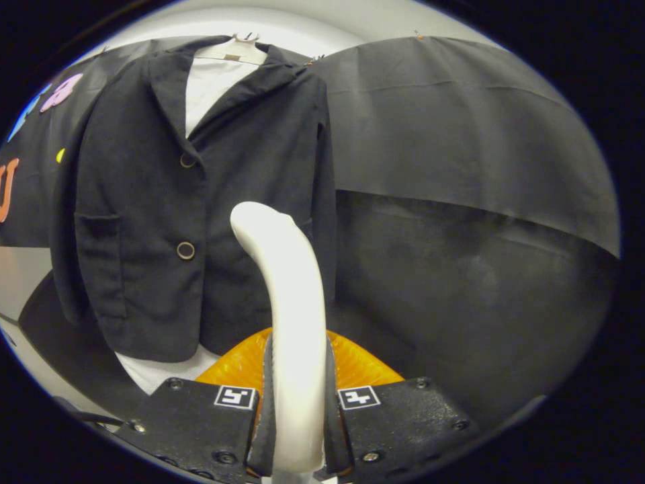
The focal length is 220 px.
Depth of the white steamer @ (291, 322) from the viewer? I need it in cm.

I'd estimate 10.1 cm.

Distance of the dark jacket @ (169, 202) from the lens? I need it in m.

0.182 m.

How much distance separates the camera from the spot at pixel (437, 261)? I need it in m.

It's about 0.401 m away.

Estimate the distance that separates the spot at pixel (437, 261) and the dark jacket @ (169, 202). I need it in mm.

Roughly 464 mm in a straight line.

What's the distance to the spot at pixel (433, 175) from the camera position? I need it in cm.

I'd say 37.9 cm.

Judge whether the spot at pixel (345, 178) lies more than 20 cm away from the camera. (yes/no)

Yes.

